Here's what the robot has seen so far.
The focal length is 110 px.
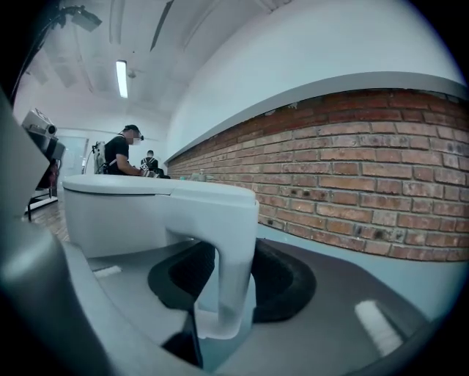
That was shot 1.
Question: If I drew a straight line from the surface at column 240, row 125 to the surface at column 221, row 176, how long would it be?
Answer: 0.440 meters

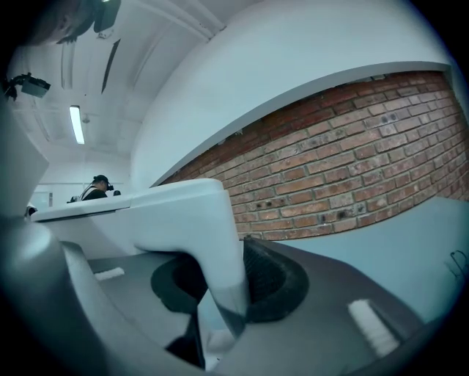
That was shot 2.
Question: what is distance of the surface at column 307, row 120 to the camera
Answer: 0.440 meters

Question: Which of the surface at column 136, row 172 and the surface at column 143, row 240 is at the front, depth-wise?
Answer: the surface at column 143, row 240

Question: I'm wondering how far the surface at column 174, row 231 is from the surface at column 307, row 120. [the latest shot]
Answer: 0.648 meters

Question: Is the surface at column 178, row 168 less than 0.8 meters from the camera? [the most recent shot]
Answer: no

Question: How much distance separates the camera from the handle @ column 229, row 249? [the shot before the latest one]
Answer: 0.067 meters

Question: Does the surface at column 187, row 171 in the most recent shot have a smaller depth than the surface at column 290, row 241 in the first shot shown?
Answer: no

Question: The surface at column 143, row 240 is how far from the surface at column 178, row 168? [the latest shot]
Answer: 1.055 meters

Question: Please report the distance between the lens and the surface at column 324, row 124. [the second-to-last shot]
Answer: 0.380 meters

